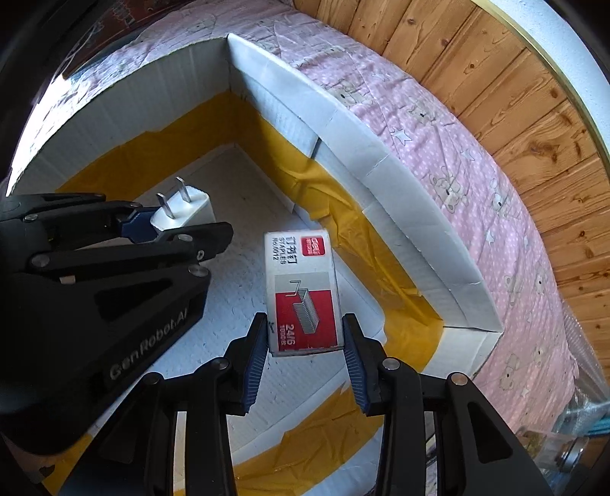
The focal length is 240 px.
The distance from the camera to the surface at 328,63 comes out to 0.26m.
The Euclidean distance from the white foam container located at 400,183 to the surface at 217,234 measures 0.09m.
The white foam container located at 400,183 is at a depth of 0.08m.
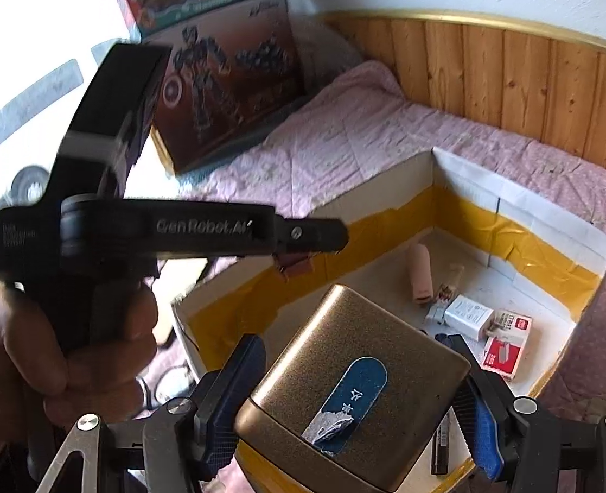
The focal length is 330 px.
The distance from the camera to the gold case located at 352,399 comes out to 0.08m.
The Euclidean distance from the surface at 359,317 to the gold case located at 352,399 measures 0.02m.
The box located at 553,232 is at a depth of 0.23m.
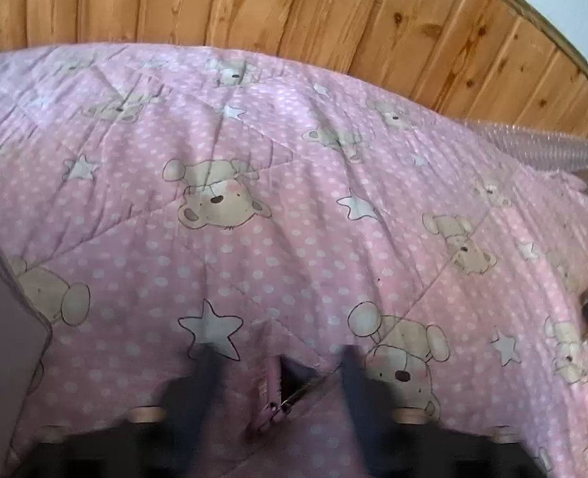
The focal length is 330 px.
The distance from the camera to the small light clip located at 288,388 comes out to 0.11m.
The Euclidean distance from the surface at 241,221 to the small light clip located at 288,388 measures 0.09m.
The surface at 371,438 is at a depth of 0.07m.
